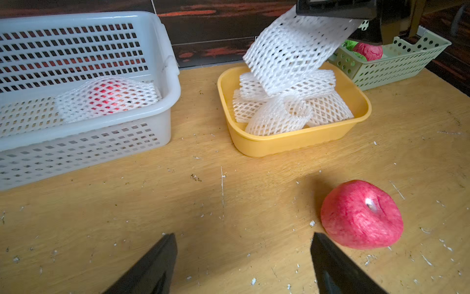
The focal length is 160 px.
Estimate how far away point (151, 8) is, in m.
0.311
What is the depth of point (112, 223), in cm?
21.0
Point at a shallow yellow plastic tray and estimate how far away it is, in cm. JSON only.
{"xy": [255, 146], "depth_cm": 23.9}
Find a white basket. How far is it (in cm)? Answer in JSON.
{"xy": [57, 51], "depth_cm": 28.4}
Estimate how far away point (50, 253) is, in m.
0.189
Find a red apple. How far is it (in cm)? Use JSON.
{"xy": [361, 215], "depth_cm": 17.2}
